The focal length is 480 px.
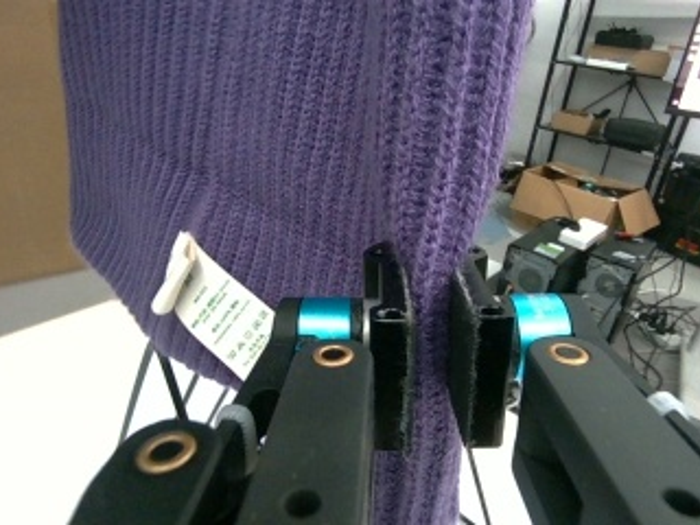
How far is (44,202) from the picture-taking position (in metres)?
1.55

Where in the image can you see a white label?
(219, 313)

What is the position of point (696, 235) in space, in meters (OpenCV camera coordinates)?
(1.725, -0.137, 2.272)

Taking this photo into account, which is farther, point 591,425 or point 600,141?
point 600,141

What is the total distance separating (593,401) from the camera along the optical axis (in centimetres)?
5.9

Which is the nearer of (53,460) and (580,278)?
(53,460)

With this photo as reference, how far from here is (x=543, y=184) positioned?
236.6 cm

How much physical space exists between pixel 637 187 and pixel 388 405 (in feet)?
9.36

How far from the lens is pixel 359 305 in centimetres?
8.8

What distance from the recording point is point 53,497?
306 millimetres

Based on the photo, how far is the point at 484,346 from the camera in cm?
7.9

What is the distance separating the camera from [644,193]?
2348mm

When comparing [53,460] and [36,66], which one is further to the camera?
[36,66]

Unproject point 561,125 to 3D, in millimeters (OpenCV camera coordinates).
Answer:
(1242, -805, 2731)

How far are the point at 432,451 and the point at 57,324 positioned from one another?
1.516ft

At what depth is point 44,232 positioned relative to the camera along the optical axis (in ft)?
5.21

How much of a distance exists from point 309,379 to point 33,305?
174.0 centimetres

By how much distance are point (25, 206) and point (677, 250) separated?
2.82 meters
